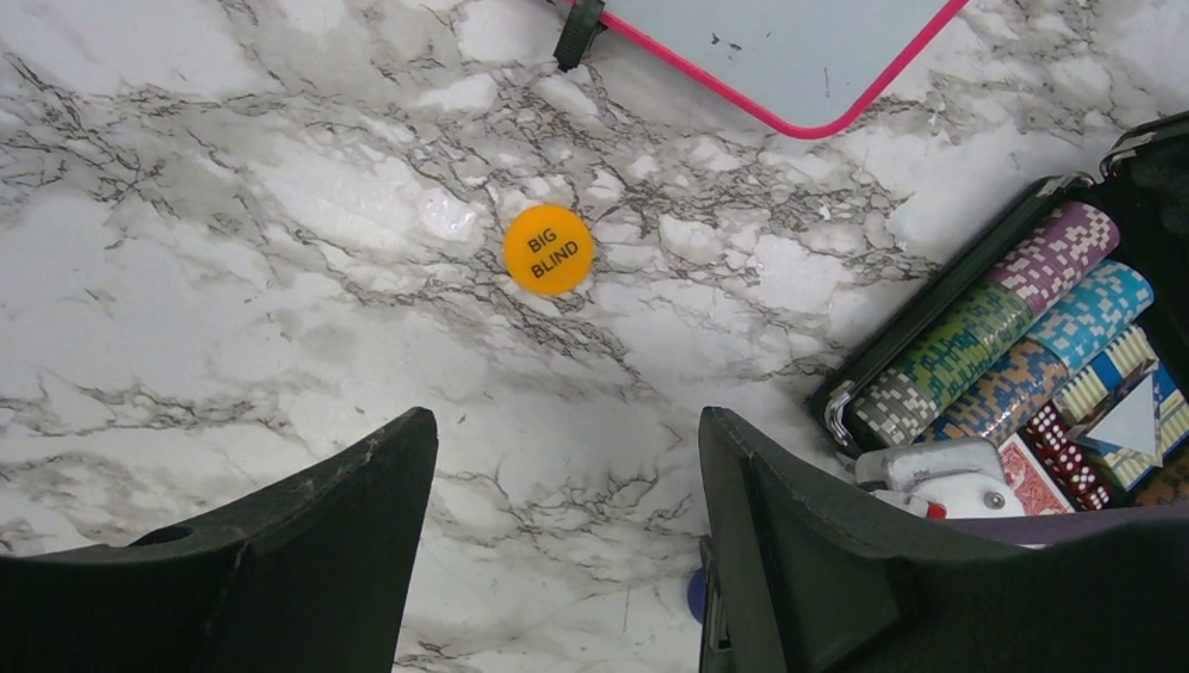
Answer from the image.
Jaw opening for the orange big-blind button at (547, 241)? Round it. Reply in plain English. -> I'd estimate 5 centimetres.
